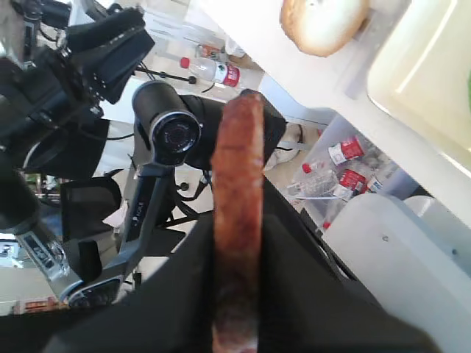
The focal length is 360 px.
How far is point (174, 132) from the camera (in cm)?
42.4
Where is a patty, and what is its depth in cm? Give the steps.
Position in the image: (238, 191)
Edges: (213, 222), (262, 222)
Span in pixels = 262 - 213 = 49 px
Physical span: about 1.3 cm
Distance = focal length * physical span / span in pixels = 360 * 1.3 / 49 = 9.6 cm
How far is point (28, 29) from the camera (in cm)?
134.5
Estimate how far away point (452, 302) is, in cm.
50.5
